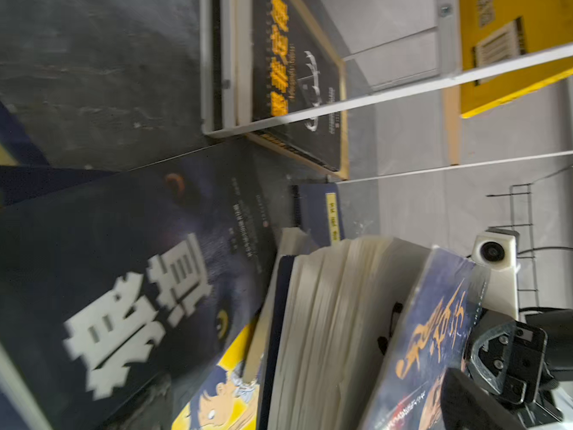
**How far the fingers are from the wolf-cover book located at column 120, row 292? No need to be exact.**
12 centimeters

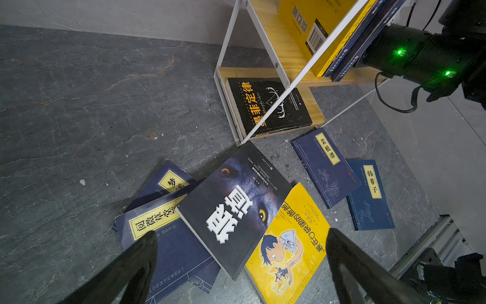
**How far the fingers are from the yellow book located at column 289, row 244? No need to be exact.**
30 centimeters

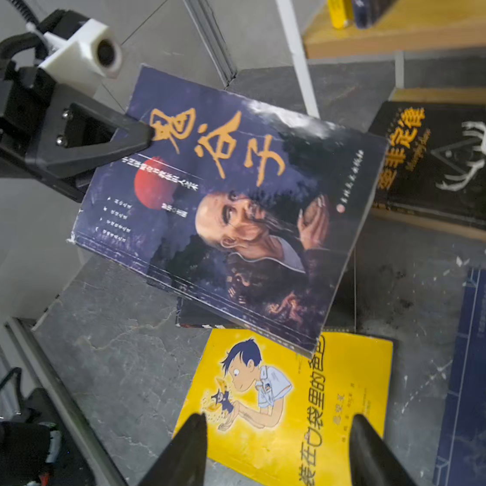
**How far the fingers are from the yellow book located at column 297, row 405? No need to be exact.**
20 centimeters

